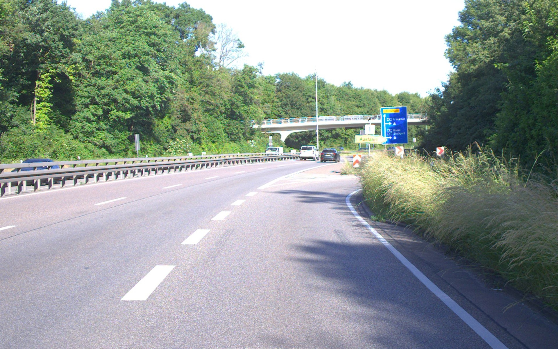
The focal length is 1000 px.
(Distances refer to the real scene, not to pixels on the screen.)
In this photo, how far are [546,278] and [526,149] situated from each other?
19.1 metres

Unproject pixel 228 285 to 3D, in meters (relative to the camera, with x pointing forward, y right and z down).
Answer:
(11.16, -0.54, 1.28)

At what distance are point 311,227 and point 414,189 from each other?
8.02 ft

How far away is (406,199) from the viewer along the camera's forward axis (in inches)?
737

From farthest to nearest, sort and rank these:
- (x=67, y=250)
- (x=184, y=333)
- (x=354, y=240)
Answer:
(x=354, y=240), (x=67, y=250), (x=184, y=333)

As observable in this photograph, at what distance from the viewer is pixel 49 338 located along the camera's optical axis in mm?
7978

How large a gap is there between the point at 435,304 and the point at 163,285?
3.07m

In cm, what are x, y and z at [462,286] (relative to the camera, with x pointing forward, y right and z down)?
(1137, 212, 130)

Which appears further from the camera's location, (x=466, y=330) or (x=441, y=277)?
(x=441, y=277)

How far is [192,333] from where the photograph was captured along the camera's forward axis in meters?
8.31

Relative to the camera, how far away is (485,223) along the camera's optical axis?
10534 mm

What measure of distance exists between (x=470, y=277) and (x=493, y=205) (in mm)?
1950

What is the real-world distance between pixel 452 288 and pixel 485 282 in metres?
0.87

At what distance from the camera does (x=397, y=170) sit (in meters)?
21.5

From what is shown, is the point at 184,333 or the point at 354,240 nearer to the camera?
the point at 184,333

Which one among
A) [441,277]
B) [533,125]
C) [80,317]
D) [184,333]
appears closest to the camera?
[184,333]

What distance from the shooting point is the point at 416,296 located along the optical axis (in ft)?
34.5

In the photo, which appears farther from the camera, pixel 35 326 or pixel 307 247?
pixel 307 247

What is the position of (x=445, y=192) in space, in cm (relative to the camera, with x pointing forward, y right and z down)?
(1428, 242, 30)

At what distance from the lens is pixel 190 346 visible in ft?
25.3

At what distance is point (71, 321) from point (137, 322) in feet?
1.93

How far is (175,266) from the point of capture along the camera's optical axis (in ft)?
42.2

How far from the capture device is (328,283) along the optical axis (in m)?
11.5
